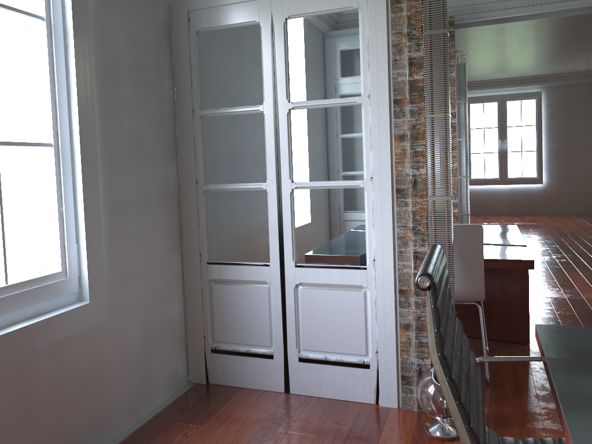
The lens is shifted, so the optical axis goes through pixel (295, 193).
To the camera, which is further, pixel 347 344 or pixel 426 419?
pixel 347 344

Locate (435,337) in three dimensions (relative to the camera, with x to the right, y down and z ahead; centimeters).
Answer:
(30, 31, 112)

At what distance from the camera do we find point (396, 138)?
2.55 m

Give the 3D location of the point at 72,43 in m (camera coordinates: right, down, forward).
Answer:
(-1.01, -0.67, 2.30)

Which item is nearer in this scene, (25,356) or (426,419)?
(25,356)

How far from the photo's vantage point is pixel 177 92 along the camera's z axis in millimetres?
2979

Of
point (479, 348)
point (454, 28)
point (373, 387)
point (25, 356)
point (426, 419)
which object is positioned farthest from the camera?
point (454, 28)

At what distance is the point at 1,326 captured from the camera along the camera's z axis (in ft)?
6.57

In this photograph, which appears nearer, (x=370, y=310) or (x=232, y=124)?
(x=370, y=310)

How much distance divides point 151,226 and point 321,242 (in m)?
0.93

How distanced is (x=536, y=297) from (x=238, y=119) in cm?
335

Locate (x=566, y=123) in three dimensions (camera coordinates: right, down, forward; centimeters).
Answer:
(575, -149, 1089)

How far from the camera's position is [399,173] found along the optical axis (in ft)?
8.39

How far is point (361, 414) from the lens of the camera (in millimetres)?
2601

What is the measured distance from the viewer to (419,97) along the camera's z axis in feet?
8.21

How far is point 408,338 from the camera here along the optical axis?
2.59 meters

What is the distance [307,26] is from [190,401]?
213 centimetres

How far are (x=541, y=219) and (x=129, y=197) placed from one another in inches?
385

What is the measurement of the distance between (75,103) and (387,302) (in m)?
1.79

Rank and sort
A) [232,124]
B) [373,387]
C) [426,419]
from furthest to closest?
[232,124] > [373,387] > [426,419]

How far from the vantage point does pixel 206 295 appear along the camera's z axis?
3012 mm

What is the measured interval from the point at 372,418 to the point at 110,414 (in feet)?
4.19

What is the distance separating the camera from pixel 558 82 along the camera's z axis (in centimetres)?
1083
